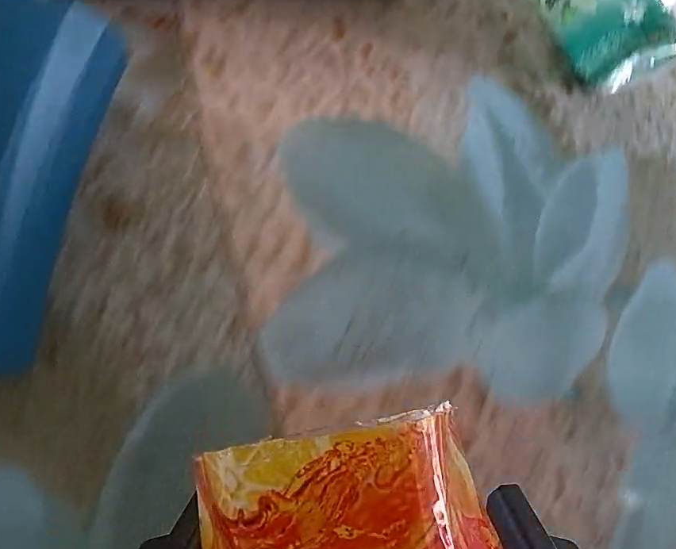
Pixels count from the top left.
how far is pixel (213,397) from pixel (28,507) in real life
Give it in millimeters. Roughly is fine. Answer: 86 millimeters
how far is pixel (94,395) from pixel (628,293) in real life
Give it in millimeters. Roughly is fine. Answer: 225 millimeters
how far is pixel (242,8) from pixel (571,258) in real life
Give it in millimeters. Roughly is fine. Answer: 176 millimeters
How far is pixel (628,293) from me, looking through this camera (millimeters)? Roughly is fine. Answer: 195 millimeters
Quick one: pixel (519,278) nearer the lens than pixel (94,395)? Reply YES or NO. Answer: NO
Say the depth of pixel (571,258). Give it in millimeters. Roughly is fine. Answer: 191 millimeters
